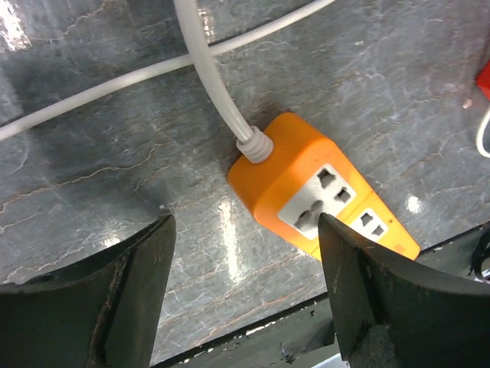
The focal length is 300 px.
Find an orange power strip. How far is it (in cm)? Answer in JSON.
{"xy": [307, 179], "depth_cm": 13.5}
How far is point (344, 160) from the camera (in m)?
0.14
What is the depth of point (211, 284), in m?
0.19
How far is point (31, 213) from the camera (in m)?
0.12
